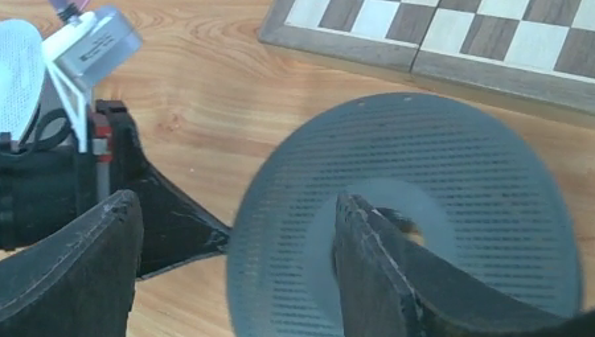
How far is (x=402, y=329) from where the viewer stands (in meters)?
0.075

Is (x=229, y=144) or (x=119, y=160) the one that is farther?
(x=229, y=144)

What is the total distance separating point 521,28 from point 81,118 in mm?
277

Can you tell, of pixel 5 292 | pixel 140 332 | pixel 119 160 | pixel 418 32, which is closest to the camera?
pixel 5 292

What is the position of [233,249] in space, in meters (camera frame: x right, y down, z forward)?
(-0.039, 0.048, 0.340)

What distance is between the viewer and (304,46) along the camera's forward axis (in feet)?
1.464

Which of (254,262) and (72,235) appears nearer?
(72,235)

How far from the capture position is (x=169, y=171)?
19.73 inches

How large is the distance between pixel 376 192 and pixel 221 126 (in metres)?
0.206

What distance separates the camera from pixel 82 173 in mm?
286

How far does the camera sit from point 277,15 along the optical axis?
1.544ft

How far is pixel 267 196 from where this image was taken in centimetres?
34.4

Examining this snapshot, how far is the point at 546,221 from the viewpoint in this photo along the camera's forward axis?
11.46 inches

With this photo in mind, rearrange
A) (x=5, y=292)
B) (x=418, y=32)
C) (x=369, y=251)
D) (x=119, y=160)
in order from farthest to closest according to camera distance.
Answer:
1. (x=418, y=32)
2. (x=119, y=160)
3. (x=369, y=251)
4. (x=5, y=292)

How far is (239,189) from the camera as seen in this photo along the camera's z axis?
18.16 inches

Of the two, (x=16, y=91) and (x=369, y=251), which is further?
(x=16, y=91)

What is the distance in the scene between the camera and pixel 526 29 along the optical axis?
37.0 cm

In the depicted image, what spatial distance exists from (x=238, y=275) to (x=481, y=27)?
228mm

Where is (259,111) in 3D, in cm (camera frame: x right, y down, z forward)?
(-3.3, -4.8, 47.7)

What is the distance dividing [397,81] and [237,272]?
0.187m

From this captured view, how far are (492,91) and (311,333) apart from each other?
0.625 ft

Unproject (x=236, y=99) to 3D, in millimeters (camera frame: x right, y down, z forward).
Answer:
(-55, -61, 494)

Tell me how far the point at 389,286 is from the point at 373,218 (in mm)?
34
